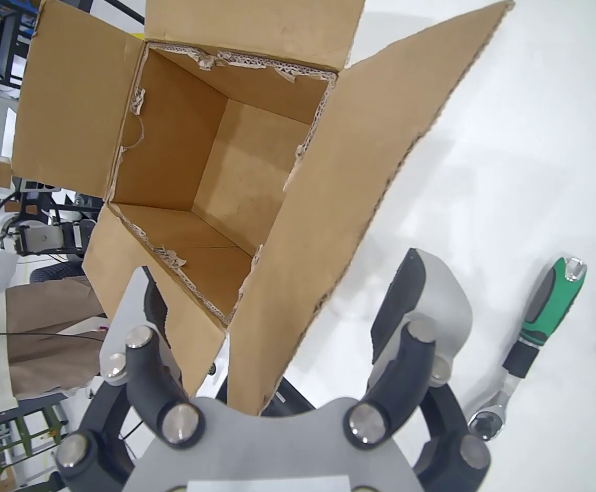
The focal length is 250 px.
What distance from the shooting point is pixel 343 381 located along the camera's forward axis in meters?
0.344

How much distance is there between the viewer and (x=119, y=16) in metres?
1.675

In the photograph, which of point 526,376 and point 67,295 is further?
point 67,295

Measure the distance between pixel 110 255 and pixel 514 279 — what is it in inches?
18.68

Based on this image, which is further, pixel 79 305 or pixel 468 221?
pixel 79 305

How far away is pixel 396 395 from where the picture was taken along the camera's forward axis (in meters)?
0.066

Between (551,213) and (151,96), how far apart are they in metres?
0.497

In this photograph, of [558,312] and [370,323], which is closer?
[558,312]

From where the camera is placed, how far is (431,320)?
0.268 ft

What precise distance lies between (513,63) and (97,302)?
1.127 metres

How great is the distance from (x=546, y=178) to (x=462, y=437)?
283 millimetres

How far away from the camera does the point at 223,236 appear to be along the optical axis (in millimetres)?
433

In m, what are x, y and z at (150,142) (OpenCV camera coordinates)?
(-0.224, -0.153, 0.361)

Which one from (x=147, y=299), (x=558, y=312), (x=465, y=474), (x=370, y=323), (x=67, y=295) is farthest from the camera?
(x=67, y=295)

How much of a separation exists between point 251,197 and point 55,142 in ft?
0.885

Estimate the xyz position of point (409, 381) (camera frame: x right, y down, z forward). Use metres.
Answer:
(0.029, 0.036, 0.068)

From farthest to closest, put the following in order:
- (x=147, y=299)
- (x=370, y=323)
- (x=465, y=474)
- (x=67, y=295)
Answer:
(x=67, y=295), (x=370, y=323), (x=147, y=299), (x=465, y=474)

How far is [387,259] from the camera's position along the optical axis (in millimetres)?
315

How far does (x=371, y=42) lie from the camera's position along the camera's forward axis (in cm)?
31.5

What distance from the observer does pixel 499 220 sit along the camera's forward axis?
0.257 meters

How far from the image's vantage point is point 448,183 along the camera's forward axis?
10.98 inches

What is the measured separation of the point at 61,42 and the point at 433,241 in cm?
50.5

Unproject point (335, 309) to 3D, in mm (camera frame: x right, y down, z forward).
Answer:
(50, 89, 350)
